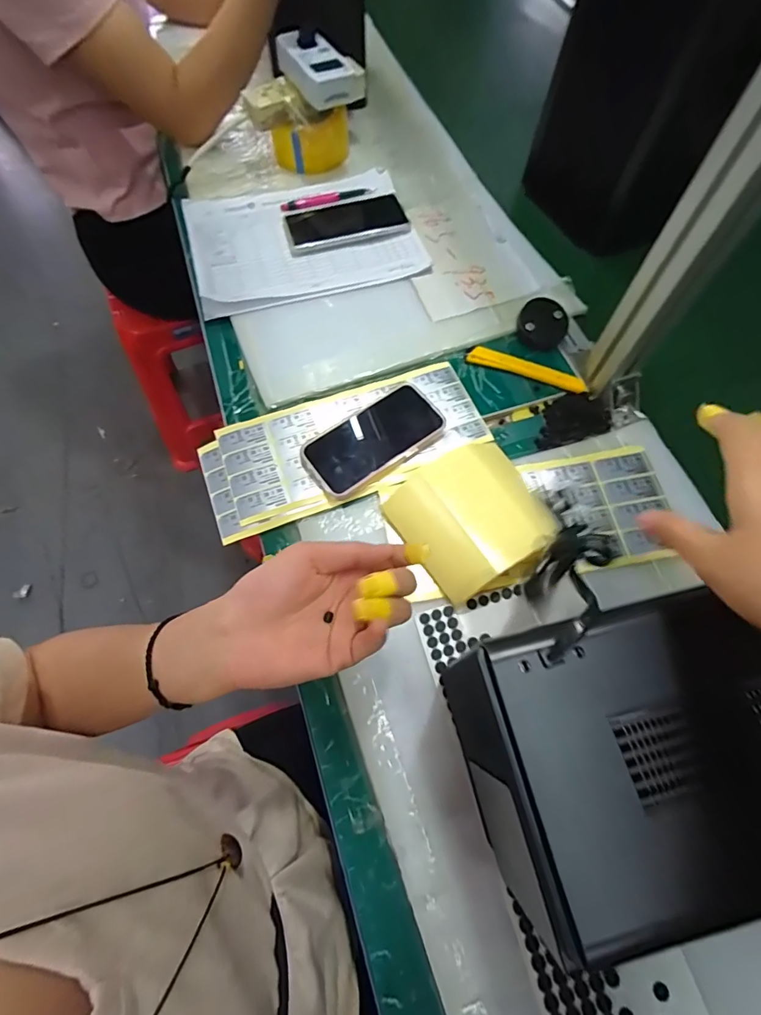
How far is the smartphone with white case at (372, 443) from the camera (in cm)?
49.3
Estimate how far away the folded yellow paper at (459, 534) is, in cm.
44.1
